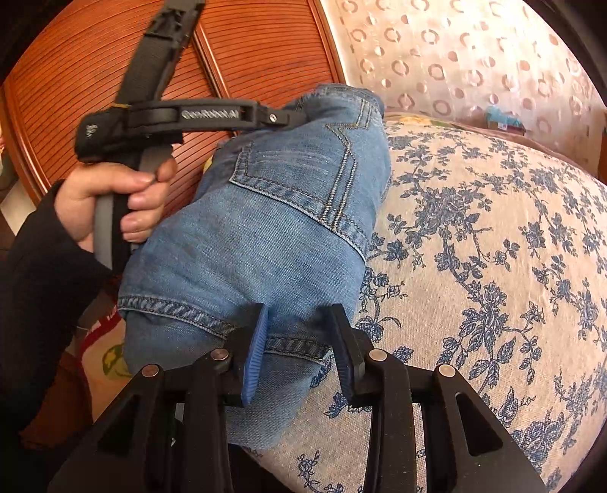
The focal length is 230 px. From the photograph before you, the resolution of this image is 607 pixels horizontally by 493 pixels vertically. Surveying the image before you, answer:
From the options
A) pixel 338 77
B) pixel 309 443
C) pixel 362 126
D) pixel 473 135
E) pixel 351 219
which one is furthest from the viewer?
pixel 338 77

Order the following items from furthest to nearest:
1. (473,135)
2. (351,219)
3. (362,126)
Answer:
(473,135) > (362,126) > (351,219)

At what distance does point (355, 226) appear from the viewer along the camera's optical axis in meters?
0.135

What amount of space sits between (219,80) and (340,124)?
2.488 feet

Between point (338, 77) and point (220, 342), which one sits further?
point (338, 77)

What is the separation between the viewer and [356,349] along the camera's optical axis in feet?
0.267

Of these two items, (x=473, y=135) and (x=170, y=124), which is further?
(x=473, y=135)

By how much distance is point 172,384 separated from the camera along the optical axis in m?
0.063

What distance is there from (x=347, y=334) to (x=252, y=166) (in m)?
0.116

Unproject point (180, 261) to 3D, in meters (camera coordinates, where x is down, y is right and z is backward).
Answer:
(0.005, -0.067, -0.122)

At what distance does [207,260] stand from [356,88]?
0.390 metres

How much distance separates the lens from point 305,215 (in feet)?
0.414

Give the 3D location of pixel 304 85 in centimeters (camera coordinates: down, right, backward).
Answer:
(-78.5, 3.5, -89.5)

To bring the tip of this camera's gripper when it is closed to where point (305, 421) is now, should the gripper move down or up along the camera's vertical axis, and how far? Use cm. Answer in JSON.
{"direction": "down", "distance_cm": 5.2}

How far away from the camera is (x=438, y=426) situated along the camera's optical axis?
46 mm

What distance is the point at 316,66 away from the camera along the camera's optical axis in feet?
2.931

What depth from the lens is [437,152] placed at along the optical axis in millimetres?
250

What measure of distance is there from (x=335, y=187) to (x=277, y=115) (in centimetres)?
8.0

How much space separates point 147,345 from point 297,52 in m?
1.197

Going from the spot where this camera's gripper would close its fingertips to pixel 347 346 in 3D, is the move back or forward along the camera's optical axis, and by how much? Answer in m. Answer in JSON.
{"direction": "back", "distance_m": 0.046}

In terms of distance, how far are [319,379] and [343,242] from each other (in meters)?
0.078

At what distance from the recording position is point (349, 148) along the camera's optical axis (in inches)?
5.84

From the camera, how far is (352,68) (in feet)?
5.338

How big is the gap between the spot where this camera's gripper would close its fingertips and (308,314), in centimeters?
1.3

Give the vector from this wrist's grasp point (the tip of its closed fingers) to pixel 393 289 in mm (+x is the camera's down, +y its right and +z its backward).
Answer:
(-12, 62, -13)

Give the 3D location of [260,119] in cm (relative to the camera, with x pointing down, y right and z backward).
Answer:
(-8.9, -2.5, -13.7)

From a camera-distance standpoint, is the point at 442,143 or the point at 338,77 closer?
the point at 442,143
